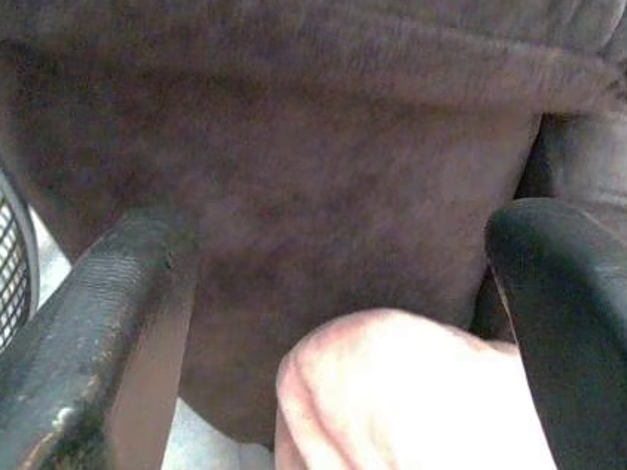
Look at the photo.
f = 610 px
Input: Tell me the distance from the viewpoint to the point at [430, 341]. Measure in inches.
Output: I'd estimate 11.7 inches.
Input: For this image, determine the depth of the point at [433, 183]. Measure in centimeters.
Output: Its depth is about 24.2 centimeters.
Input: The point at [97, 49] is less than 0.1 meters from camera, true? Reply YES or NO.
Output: NO
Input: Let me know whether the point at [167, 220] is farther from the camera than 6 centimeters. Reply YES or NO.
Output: YES
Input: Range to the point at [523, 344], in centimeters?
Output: Estimated at 9.3 centimeters.
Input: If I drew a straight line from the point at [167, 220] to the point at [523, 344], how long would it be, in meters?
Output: Best guess: 0.057 meters.
